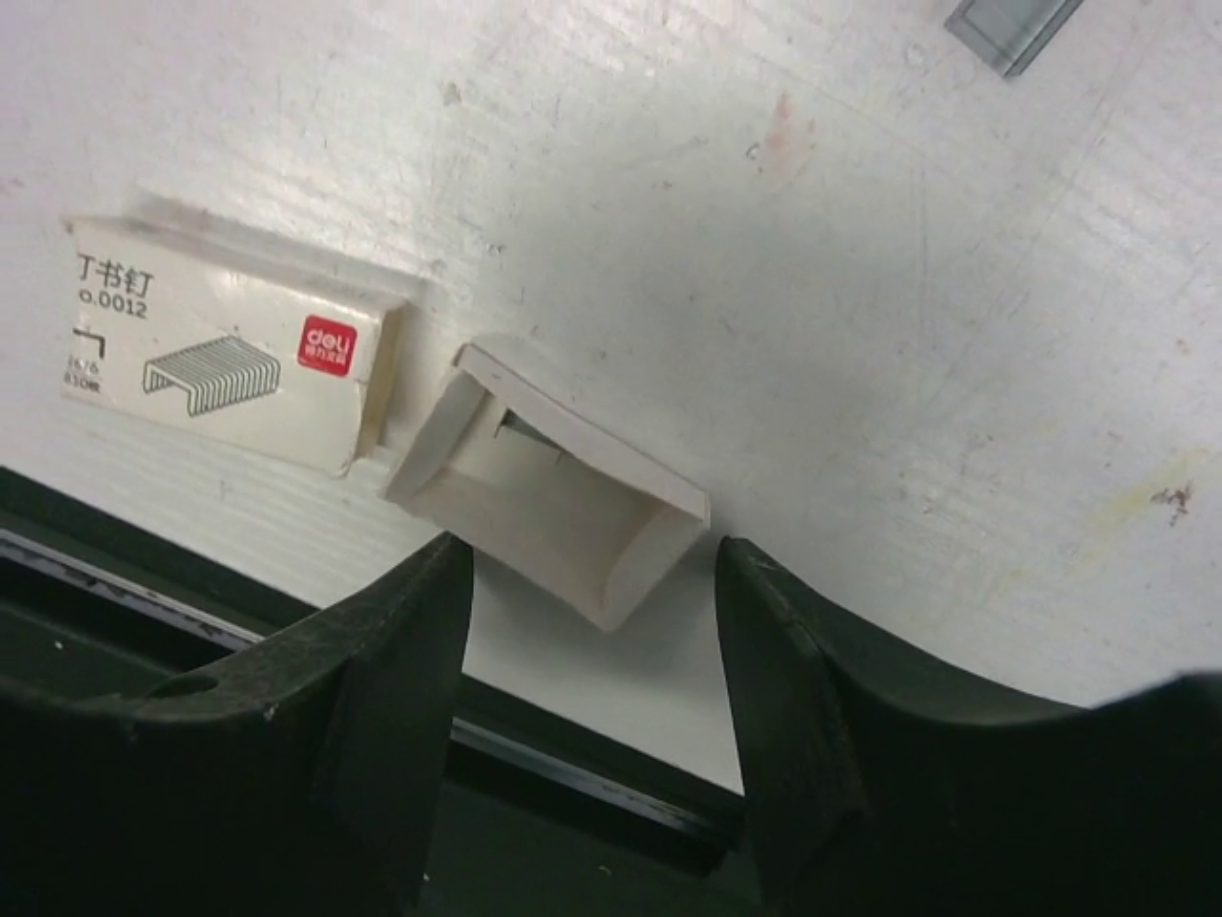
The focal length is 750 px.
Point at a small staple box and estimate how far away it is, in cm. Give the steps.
Position in the image: (243, 348)
Edges: (195, 431), (248, 250)
Span in pixels = √((248 − 195)² + (431 − 250)²) = 189 px
Physical span ≈ 3.2 cm
Distance = focal length × physical span ÷ span in pixels = 750 × 3.2 ÷ 189 = 12.7 cm
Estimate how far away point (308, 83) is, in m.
0.120
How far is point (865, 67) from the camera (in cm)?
11.4
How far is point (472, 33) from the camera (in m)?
0.116
